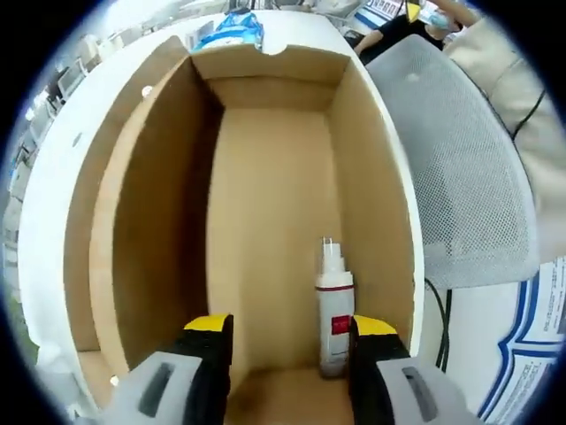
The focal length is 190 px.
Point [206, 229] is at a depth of 153 mm.
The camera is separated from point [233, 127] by 175 mm.
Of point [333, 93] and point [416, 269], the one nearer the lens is point [416, 269].
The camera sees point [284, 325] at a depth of 147 mm.
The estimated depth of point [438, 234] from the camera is 180 mm.
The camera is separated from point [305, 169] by 176 mm.
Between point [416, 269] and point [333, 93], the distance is 195 mm.
